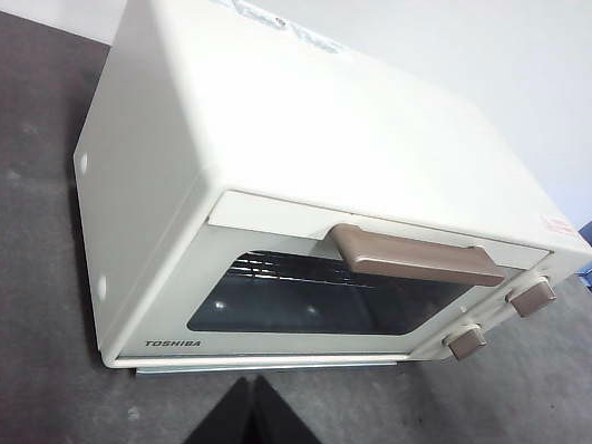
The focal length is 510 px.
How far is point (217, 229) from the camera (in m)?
0.256
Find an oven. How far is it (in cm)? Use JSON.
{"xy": [311, 166], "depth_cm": 27.2}
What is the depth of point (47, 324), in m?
0.373
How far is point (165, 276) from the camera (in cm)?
27.7
